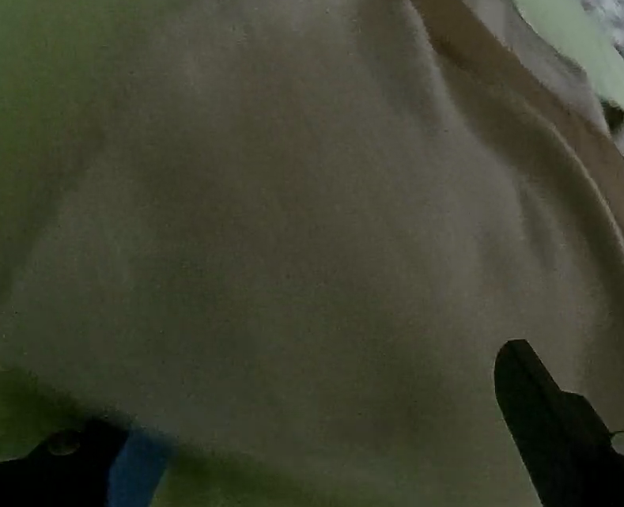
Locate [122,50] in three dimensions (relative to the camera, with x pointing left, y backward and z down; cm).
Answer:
(6.1, -13.6, -6.2)

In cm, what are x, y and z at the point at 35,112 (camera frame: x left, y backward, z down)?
(7.6, -11.5, -3.7)

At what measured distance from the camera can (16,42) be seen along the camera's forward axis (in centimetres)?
11.6

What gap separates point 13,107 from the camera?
112 millimetres

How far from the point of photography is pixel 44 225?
10.9 cm

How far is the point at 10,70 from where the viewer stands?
0.11m

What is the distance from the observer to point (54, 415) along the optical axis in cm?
9.8

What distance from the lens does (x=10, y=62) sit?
4.48 inches

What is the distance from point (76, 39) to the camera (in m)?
0.13

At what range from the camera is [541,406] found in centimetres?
8.5

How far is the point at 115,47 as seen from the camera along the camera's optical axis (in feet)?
0.44
